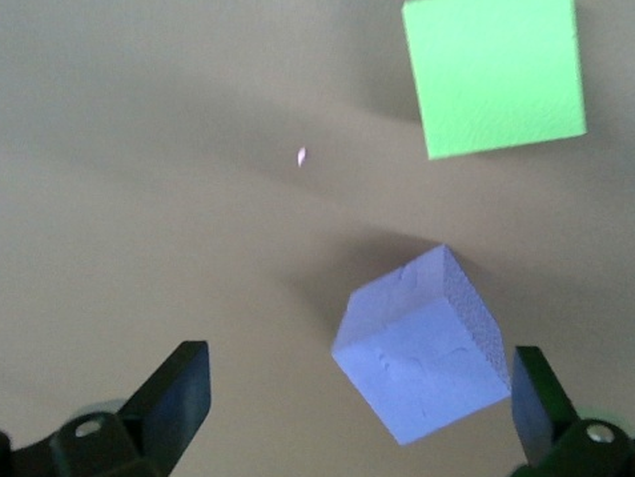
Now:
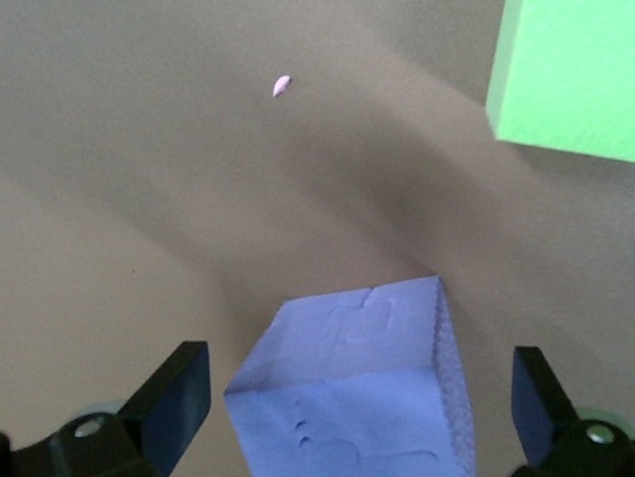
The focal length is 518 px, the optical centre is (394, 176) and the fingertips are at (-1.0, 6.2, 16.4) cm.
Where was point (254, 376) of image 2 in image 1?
[346, 339]
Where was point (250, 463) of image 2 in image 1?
[360, 389]
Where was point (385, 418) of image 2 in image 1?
[428, 337]
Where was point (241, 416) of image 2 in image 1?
[345, 363]
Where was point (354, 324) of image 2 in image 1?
[397, 290]
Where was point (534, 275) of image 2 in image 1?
[504, 223]
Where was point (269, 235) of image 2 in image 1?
[327, 253]
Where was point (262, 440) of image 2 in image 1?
[362, 373]
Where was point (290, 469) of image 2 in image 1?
[385, 386]
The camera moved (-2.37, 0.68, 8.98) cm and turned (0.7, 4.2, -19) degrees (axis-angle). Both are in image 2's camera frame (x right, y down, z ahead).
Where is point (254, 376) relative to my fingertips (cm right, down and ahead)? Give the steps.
Match in image 1: (346, 339)
Lens distortion: small
Corrected for the turn = (346, 339) rotated by (-0.7, -4.2, 19) degrees = (255, 317)
Parallax in y = 317 − 376 = -59 px
Pixels from centre = 317 − 176 = 141 px
Depth = (focal length × move down − pixels from centre × move ahead) / parallax = (518 × 0.68 − 141 × 8.98) / (-59) = (352.24 − 1266.18) / (-59) = -913.94 / (-59) = 15.5 cm
Right of the camera = (x − centre x) × depth / focal length = (254 − 394) × 15.5 / 518 = -4.2 cm
Down from the camera = (y − centre y) × depth / focal length = (376 − 176) × 15.5 / 518 = 6.0 cm
Offset = (right, down, depth) − fingertips = (-4.2, 6.0, 15.5) − (-1.0, 6.2, 16.4) = (-3.2, -0.2, -0.9) cm
Would the fingertips close on that exact spot? maybe
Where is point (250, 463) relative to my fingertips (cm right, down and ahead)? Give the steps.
Match in image 1: (360, 389)
Lens distortion: small
Corrected for the turn = (360, 389) rotated by (-0.7, -4.2, 19) degrees = (252, 370)
Parallax in y = 370 − 463 = -93 px
Pixels from centre = 370 − 176 = 194 px
Depth = (focal length × move down − pixels from centre × move ahead) / parallax = (518 × 0.68 − 194 × 8.98) / (-93) = (352.24 − 1742.12) / (-93) = -1389.88 / (-93) = 14.9 cm
Right of the camera = (x − centre x) × depth / focal length = (250 − 394) × 14.9 / 518 = -4.1 cm
Down from the camera = (y − centre y) × depth / focal length = (463 − 176) × 14.9 / 518 = 8.3 cm
Offset = (right, down, depth) − fingertips = (-4.1, 8.3, 14.9) − (-1.0, 6.2, 16.4) = (-3.1, 2.1, -1.5) cm
Would the fingertips close on that exact spot? no
